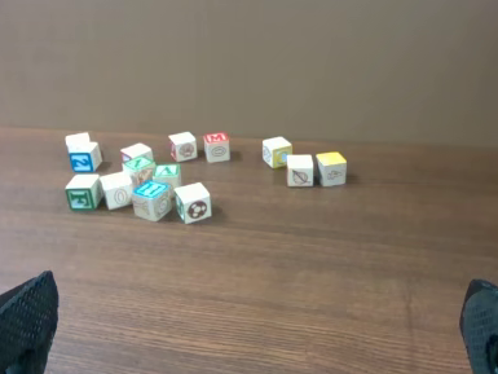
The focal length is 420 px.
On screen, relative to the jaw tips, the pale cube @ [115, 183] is higher.
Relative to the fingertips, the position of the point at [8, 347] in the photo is lower.
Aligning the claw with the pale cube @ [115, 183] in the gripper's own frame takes 0.16 meters left and 0.16 meters down.
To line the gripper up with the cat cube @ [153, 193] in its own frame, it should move 0.12 meters left and 0.16 meters down.
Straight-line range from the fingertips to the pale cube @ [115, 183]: 0.41 meters.
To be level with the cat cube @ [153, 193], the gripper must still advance 0.31 meters.
